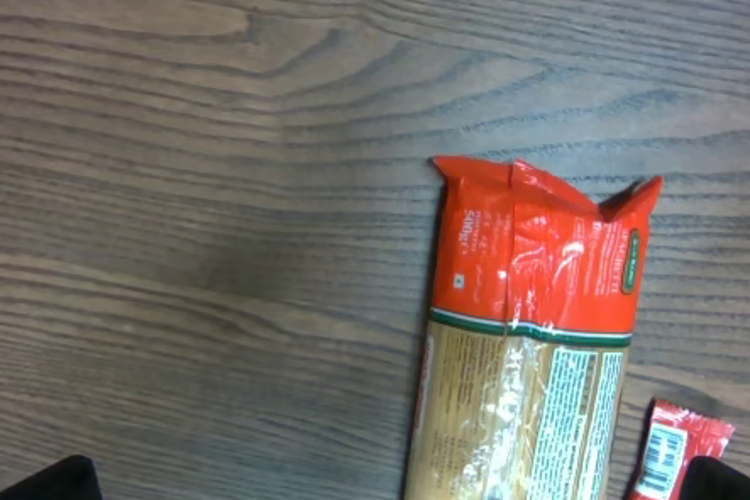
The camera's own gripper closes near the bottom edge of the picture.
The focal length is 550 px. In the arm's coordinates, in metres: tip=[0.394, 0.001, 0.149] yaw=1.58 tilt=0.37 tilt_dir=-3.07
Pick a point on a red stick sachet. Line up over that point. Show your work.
Red stick sachet: pixel (686, 436)
Spot straight below the gripper: (388, 337)
Error right in the image: about 0.134 m
Error up in the image: about -0.040 m
Image right, in the arm's axes = (cos(yaw), sin(yaw)) = (cos(1.58), sin(1.58)) = (-0.009, 1.000)
Image up, in the arm's axes = (-sin(yaw), cos(yaw)) = (-1.000, -0.009)
Move = error right * image right + error up * image up = 0.134 * (-0.009, 1.000) + (-0.040) * (-1.000, -0.009) = (0.039, 0.134) m
Goal = tip + move = (0.394, 0.001) + (0.039, 0.134) = (0.433, 0.135) m
Length of the move = sqrt(0.039^2 + 0.134^2) = 0.140 m
Lined up already (within 0.02 m)? 0.140 >= 0.02, so no
